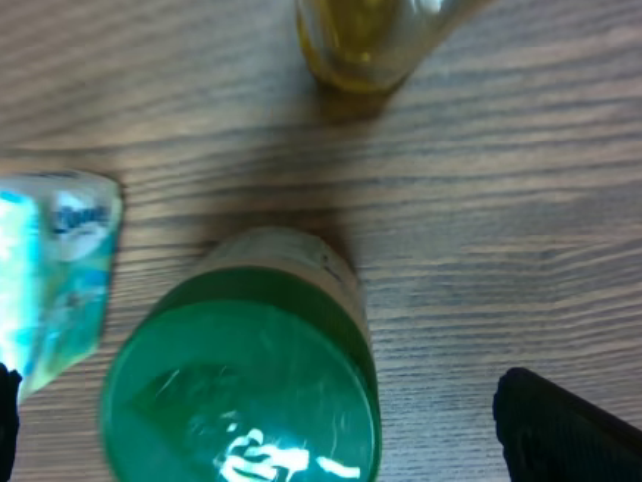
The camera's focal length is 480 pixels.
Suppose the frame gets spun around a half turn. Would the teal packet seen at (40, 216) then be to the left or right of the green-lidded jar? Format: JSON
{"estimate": "right"}
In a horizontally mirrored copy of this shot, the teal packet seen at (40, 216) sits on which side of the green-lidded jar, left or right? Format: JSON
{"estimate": "right"}
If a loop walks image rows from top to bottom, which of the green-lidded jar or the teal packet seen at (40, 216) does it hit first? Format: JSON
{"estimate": "the teal packet"}
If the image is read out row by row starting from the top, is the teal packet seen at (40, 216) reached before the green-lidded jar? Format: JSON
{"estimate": "yes"}
